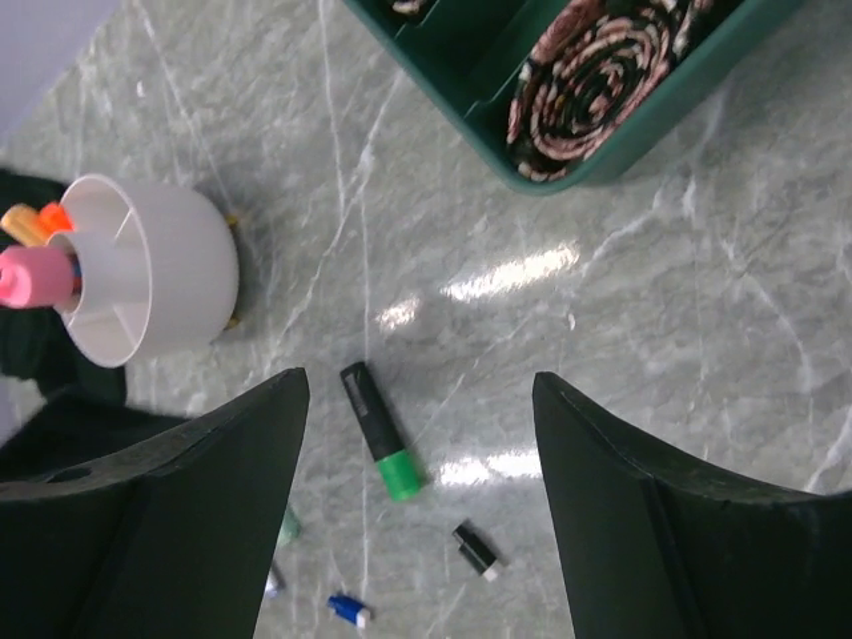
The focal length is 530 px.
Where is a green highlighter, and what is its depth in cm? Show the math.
Pixel: (392, 458)
Endpoints: (349, 366), (409, 496)
Span in pixels = √((409 − 349)² + (496 − 366)²) = 143 px
Actual span ≈ 10.4 cm
Distance from the camera = focal length × actual span / span in pixels = 530 × 10.4 / 143 = 38.5 cm
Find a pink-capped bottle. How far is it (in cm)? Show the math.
Pixel: (36, 273)
Endpoints: (38, 246), (38, 306)
Span in pixels = 306 − 246 = 60 px
Actual span ≈ 4.2 cm
Distance from the camera = focal length × actual span / span in pixels = 530 × 4.2 / 60 = 37.1 cm
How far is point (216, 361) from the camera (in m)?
0.495
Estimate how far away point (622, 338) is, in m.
0.299
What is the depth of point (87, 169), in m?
0.576
